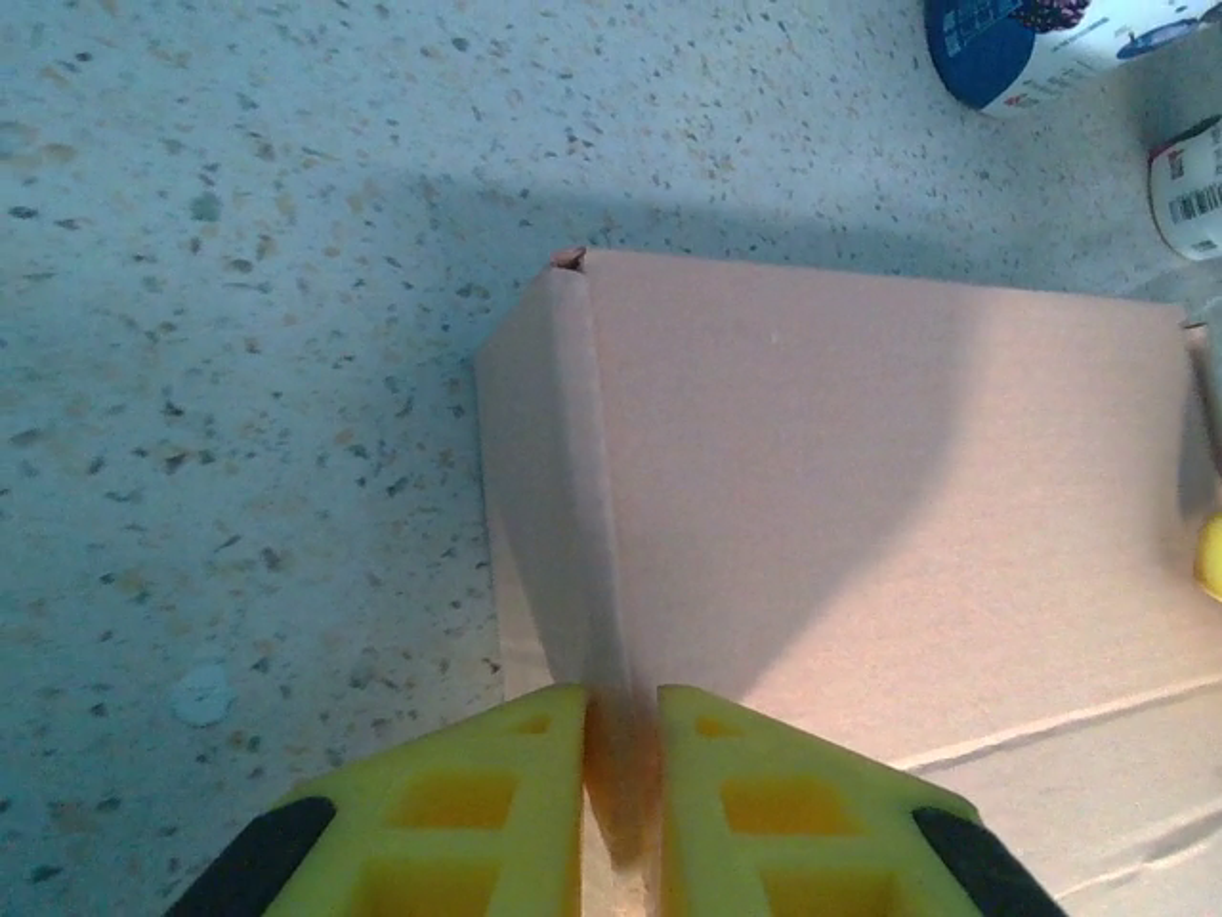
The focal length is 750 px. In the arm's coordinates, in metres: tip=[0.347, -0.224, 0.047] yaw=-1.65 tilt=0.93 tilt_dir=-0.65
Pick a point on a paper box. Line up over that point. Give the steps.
Paper box: at (860, 497)
Spot straight below the gripper: (621, 730)
Gap right in the picture ≈ 0.038 m
Gap up in the picture ≈ 0.033 m
Picture right, in the arm's axes = (cos(yaw), sin(yaw)) = (cos(-1.65), sin(-1.65)) = (-0.079, -0.997)
Picture up, in the arm's axes = (-sin(yaw), cos(yaw)) = (0.997, -0.079)
Move = gap right × picture right + gap up × picture up = 0.038 × (-0.079, -0.997) + 0.033 × (0.997, -0.079) = (0.030, -0.040) m
New position = tip + move = (0.347, -0.224) + (0.030, -0.040) = (0.377, -0.264) m
Distance to move = √(0.030² + (-0.040)²) = 0.050 m
Lined up already (within 0.02 m)? 0.050 ≥ 0.02, so no
